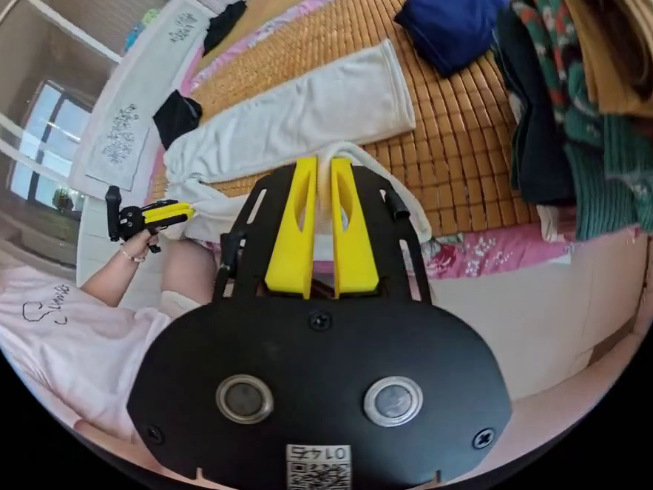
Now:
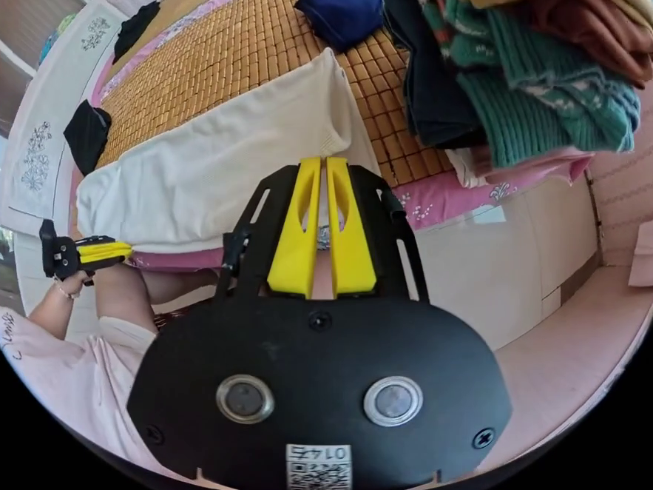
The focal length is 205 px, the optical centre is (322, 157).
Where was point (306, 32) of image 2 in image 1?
[407, 50]
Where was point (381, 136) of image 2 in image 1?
[479, 176]
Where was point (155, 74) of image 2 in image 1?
[249, 74]
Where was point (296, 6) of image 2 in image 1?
[395, 20]
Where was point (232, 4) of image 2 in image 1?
[324, 9]
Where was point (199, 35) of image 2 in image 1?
[292, 39]
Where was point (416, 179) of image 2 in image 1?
[505, 226]
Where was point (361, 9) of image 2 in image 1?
[465, 30]
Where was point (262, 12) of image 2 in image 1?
[358, 22]
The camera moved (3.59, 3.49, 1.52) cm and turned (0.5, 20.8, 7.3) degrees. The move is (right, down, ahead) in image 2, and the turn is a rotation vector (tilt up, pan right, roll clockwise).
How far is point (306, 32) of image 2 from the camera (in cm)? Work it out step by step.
In image 1: (407, 50)
Lens distortion: too large to triangulate
Depth by eye ≈ 38.6 cm
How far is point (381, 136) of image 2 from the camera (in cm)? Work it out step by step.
In image 1: (479, 176)
Lens distortion: too large to triangulate
Depth by eye ≈ 27.4 cm
